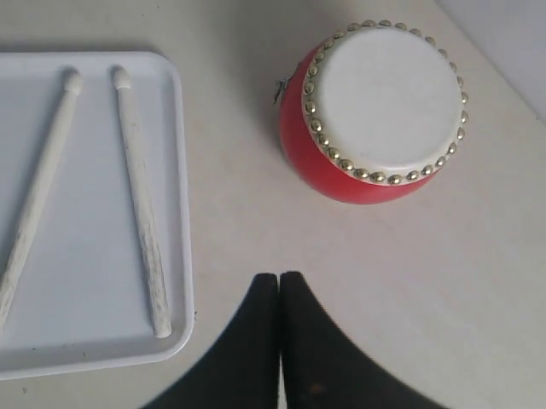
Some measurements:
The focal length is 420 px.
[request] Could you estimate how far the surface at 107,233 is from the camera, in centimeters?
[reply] Estimated at 35.1 cm.
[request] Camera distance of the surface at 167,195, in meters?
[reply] The surface at 167,195 sits about 0.363 m away.
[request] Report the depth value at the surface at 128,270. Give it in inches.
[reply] Looks like 13.7 in.
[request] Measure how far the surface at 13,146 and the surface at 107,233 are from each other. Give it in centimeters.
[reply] Roughly 10.6 cm.
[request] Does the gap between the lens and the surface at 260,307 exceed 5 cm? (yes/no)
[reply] Yes
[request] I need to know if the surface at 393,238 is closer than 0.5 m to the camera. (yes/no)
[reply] Yes
